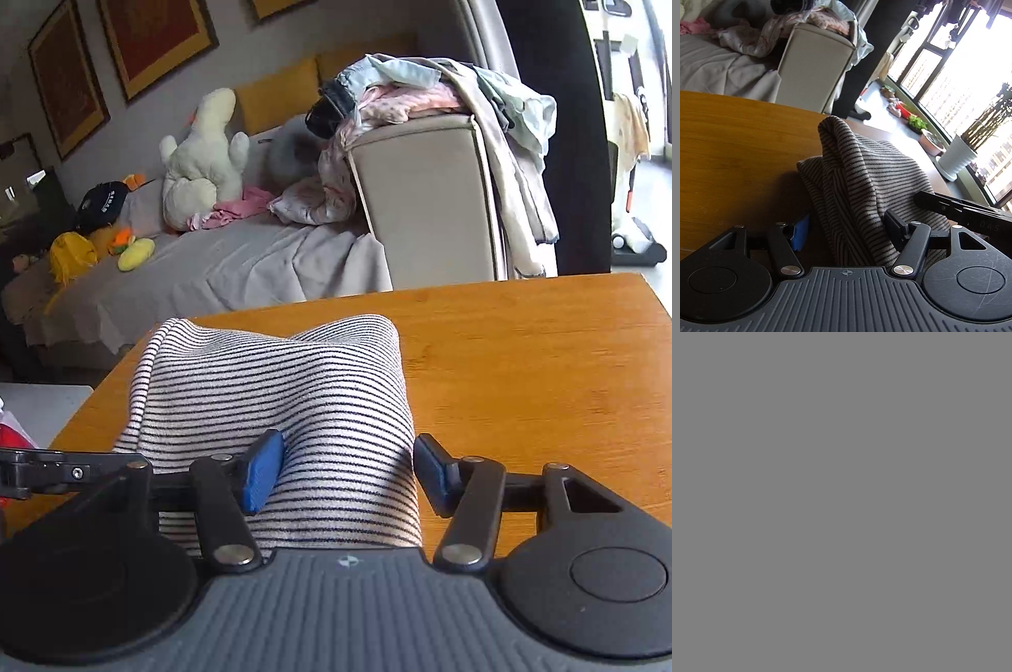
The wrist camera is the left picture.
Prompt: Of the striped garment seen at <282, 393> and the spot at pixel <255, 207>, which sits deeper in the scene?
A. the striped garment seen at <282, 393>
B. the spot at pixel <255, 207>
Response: B.

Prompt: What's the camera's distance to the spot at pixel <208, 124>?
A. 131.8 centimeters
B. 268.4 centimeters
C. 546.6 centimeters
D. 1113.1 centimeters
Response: A.

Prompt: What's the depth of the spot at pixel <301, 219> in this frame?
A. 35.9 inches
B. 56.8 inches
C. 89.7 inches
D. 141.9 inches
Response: A.

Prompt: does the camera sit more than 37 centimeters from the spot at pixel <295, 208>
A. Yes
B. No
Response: A.

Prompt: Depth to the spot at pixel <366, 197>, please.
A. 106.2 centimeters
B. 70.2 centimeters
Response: B.

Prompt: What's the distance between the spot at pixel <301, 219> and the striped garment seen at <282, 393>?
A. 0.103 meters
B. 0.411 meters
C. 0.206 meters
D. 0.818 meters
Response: D.

